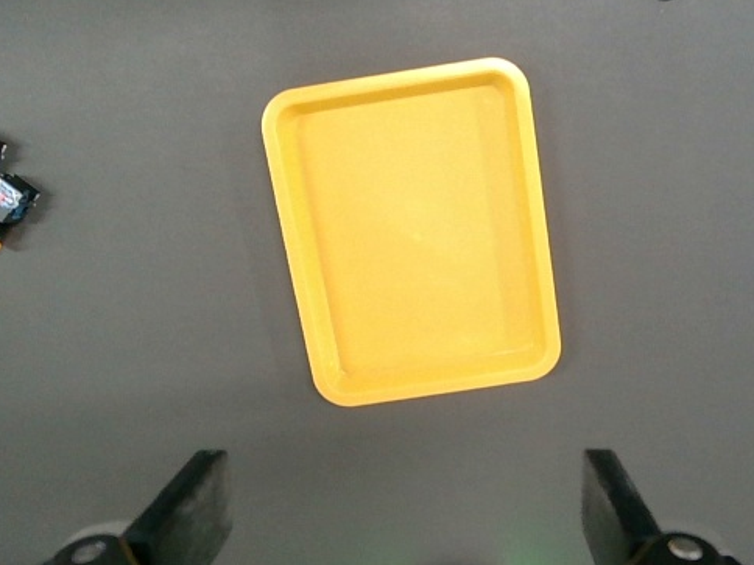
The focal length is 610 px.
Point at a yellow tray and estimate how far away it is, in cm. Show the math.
Position in the image: (407, 175)
Endpoints: (390, 74), (438, 393)
Size in pixels = sqrt((438 - 390)**2 + (393 - 74)**2) = 323 px
Physical size ~ 33.3 cm
Distance = focal length * physical size / size in pixels = 610 * 33.3 / 323 = 62.9 cm
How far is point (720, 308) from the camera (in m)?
0.654
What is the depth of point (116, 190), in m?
0.638
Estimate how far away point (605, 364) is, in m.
0.669
